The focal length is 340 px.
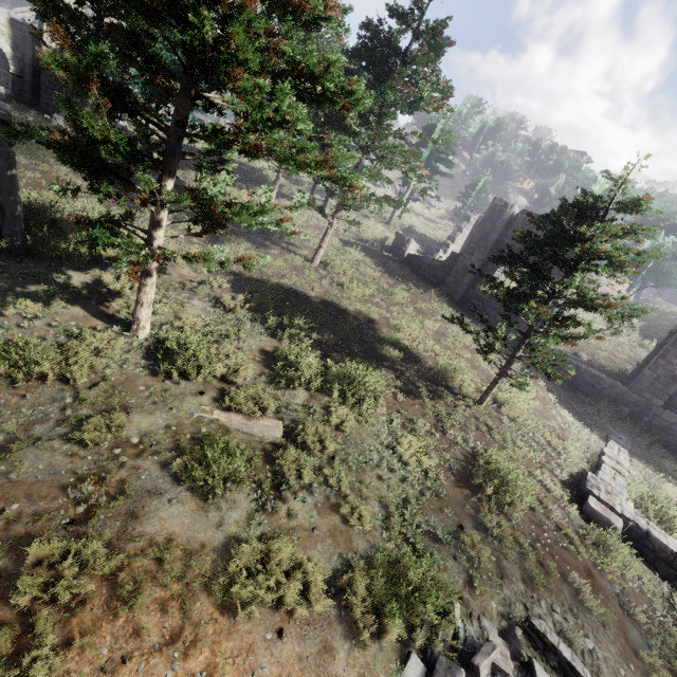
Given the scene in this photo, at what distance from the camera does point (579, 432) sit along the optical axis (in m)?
14.1

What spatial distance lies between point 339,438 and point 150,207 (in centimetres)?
642

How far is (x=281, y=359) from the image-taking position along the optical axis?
8891mm

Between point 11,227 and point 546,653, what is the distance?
600 inches

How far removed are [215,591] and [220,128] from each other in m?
7.27

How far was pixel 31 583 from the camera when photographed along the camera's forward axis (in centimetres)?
381

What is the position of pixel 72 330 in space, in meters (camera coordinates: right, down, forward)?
(-5.92, -0.18, 7.53)

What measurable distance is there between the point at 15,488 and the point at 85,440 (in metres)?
1.01

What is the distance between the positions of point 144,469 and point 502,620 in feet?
22.7

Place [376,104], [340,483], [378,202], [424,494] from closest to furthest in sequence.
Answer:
[340,483]
[424,494]
[376,104]
[378,202]

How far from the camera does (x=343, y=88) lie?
222 inches

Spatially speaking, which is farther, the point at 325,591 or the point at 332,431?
the point at 332,431

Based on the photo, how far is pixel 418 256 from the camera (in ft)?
73.9

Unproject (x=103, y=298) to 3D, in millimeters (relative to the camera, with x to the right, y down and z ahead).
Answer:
(-6182, -1042, 8891)

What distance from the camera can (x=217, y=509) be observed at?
5.54 meters

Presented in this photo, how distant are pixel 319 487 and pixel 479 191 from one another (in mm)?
45722

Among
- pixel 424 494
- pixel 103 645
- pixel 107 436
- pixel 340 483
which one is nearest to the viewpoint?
pixel 103 645

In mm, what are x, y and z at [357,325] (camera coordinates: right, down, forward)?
(726, -519, 13281)

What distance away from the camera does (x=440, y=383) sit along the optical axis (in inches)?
481

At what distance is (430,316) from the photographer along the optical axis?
1634cm

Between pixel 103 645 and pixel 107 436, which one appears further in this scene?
pixel 107 436

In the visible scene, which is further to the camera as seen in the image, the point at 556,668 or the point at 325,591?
the point at 556,668

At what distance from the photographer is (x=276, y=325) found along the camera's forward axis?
35.9 ft
